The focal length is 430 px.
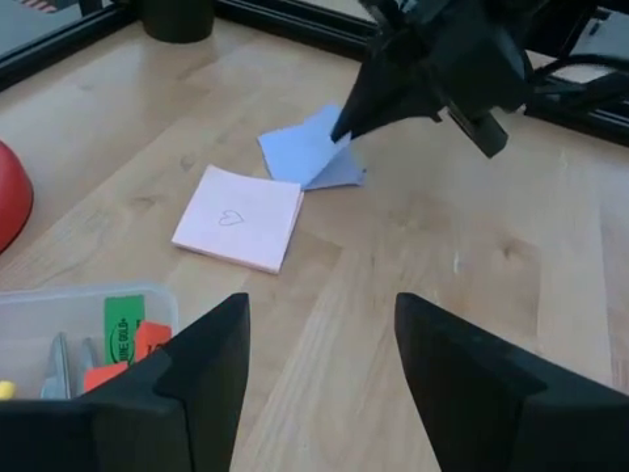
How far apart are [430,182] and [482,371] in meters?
0.32

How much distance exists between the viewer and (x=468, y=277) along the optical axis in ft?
1.02

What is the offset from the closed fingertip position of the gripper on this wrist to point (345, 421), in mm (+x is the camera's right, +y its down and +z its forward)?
(14, 80, 119)

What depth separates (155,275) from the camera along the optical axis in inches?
10.63

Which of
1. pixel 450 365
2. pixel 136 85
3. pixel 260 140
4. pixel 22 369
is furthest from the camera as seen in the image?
pixel 136 85

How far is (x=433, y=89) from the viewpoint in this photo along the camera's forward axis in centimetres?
30.3

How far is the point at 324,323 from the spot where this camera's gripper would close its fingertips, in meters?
0.16

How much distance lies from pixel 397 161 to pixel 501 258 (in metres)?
0.12

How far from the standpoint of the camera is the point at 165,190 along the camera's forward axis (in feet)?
1.06

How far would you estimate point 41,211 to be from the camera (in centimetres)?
29.0

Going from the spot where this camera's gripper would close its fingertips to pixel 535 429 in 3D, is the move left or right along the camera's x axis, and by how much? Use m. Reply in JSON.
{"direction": "right", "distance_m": 0.027}

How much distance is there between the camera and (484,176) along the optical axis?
0.39 meters

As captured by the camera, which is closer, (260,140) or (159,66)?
(260,140)

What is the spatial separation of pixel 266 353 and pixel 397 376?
78 millimetres

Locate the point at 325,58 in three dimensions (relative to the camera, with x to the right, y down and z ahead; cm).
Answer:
(1.2, -20.9, 50.3)

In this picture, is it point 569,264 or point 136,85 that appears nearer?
point 569,264

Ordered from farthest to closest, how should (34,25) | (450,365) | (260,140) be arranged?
(34,25) > (260,140) > (450,365)

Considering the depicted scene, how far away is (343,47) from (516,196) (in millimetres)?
266

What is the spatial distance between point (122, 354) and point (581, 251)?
34.1cm

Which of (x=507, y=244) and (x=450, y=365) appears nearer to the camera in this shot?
(x=450, y=365)

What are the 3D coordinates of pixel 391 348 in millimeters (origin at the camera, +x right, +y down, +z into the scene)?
(47, 69, 263)

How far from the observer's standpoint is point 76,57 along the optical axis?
0.43m

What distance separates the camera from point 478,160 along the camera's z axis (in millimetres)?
410

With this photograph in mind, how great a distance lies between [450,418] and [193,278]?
219mm

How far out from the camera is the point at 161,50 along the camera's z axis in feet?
1.53

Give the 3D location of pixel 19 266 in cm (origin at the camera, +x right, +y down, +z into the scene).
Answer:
(-19.0, 2.0, 25.8)

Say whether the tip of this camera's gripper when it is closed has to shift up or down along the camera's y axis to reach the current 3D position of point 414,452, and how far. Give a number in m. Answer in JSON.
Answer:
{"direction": "down", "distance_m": 0.093}
